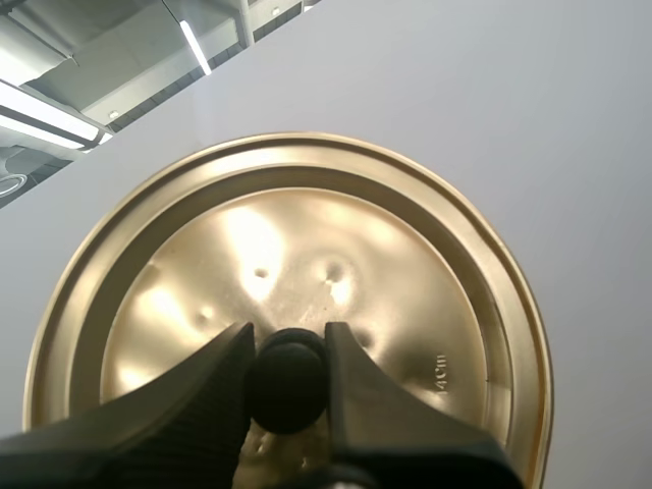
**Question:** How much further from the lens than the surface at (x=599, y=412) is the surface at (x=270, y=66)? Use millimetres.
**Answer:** Approx. 70 millimeters.

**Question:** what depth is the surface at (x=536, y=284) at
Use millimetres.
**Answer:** Approx. 270 millimeters.

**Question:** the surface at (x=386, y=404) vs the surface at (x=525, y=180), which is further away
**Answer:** The surface at (x=525, y=180).

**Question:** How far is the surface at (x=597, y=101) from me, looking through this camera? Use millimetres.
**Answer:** Approx. 299 millimeters.

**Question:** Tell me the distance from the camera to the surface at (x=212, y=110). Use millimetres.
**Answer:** Approx. 311 millimeters.

